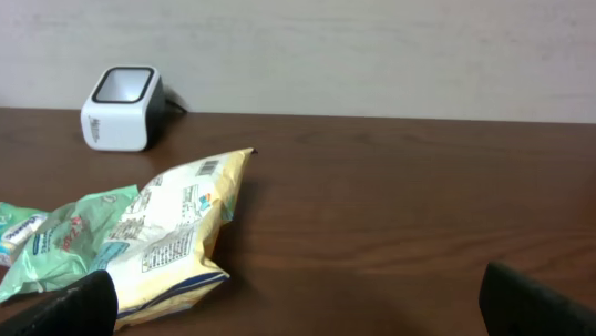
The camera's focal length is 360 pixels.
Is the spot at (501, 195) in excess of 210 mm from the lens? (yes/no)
Yes
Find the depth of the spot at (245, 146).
Around 512 mm.
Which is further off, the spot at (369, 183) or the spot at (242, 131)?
The spot at (242, 131) sits farther back.
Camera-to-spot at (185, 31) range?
Its depth is about 549 mm.
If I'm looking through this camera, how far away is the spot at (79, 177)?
Maybe 435 mm.
